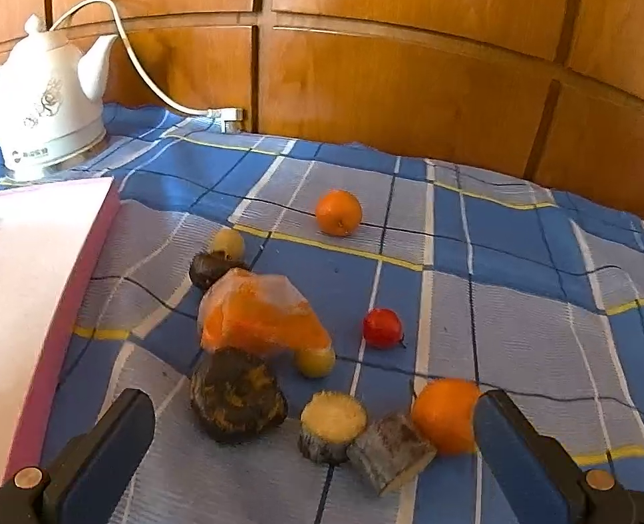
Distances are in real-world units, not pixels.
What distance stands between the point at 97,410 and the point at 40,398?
34 mm

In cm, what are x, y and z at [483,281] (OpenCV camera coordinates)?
(13.5, 1.6, 32.3)

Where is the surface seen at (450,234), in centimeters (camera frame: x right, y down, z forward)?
(12.0, -2.6, 37.1)

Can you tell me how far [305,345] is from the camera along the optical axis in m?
0.216

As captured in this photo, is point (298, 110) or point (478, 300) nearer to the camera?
point (478, 300)

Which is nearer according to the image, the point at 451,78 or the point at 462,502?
the point at 462,502

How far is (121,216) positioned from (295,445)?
260mm

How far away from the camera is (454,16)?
41.0 centimetres

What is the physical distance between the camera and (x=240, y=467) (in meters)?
0.184

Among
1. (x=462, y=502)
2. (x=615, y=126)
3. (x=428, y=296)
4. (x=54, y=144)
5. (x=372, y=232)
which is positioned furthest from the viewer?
(x=615, y=126)

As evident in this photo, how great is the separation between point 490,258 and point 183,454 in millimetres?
296

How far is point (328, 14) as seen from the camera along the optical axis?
44.1 centimetres

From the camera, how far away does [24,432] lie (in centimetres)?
14.9

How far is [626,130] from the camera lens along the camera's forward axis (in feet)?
1.405

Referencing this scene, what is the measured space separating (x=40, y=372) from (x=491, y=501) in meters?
0.250

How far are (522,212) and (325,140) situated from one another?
0.276 metres

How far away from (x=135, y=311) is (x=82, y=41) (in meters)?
0.532

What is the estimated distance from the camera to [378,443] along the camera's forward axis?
0.172m

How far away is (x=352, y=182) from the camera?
432 mm

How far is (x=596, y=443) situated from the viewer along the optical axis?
0.198m

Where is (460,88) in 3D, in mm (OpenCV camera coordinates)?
(176, -220, 463)

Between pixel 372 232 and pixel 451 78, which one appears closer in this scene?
pixel 372 232

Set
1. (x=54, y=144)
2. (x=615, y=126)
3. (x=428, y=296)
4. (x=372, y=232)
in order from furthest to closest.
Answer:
(x=615, y=126)
(x=54, y=144)
(x=372, y=232)
(x=428, y=296)
